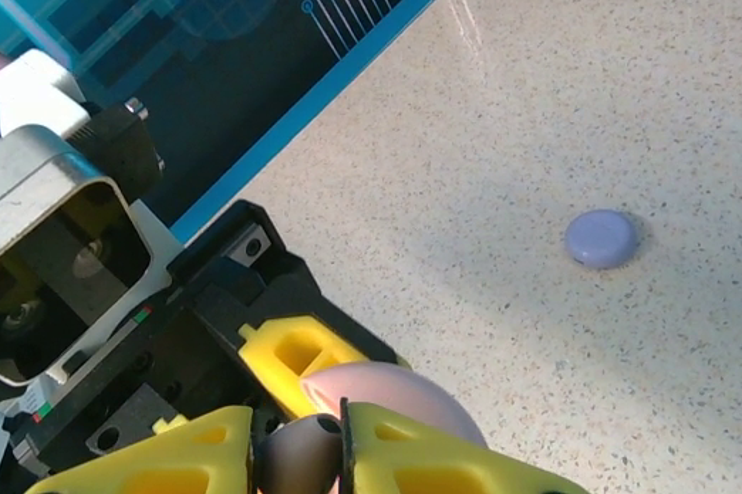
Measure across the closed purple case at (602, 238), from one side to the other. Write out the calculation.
Actual span: about 4.8 cm
Opposite edges: (602, 209), (602, 269)
Span in the image = 269 - 209 = 60 px
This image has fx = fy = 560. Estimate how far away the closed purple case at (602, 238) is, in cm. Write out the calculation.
Distance = focal length * actual span / span in the image = 560 * 4.8 / 60 = 44.8 cm
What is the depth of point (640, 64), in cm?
52.0
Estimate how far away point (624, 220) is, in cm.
41.7
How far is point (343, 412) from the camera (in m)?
0.085
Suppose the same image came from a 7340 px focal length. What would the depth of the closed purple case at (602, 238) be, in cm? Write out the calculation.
Distance = focal length * actual span / span in the image = 7340 * 4.8 / 60 = 587.2 cm
